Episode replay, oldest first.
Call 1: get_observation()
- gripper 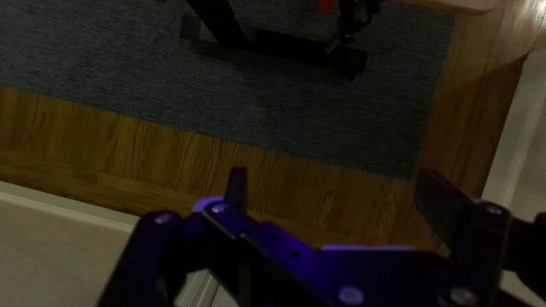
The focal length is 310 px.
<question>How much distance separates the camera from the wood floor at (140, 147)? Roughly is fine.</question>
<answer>It's about 1.2 metres away.</answer>
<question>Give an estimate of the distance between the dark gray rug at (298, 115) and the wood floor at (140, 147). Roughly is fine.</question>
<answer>0.6 metres</answer>
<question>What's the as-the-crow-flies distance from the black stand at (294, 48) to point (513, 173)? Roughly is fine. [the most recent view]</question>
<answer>About 0.9 metres.</answer>
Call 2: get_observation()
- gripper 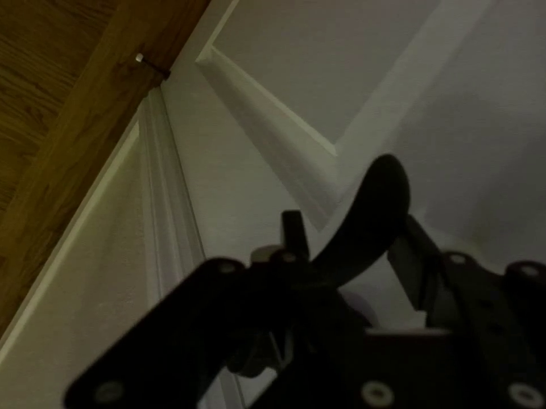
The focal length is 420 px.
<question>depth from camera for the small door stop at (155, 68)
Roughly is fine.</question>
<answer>Looks like 1.0 metres.</answer>
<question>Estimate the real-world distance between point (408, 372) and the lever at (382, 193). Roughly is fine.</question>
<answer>The distance is about 0.1 metres.</answer>
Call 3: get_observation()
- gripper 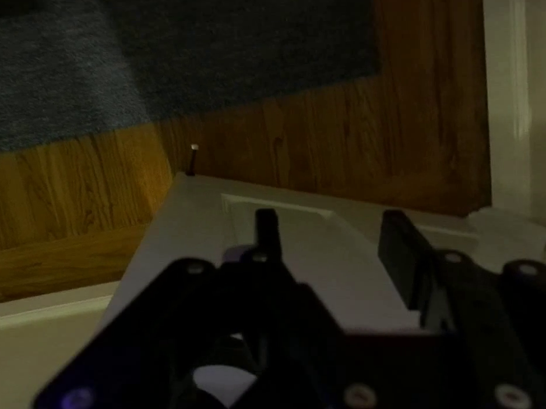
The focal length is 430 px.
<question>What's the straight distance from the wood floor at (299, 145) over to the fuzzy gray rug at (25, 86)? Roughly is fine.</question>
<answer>Close to 0.7 metres.</answer>
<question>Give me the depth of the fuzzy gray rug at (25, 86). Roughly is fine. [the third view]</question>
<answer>1.0 metres.</answer>
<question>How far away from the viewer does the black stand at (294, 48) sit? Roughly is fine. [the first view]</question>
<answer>Looks like 1.1 metres.</answer>
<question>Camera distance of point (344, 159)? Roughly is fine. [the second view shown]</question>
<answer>The camera is 0.3 metres from point (344, 159).</answer>
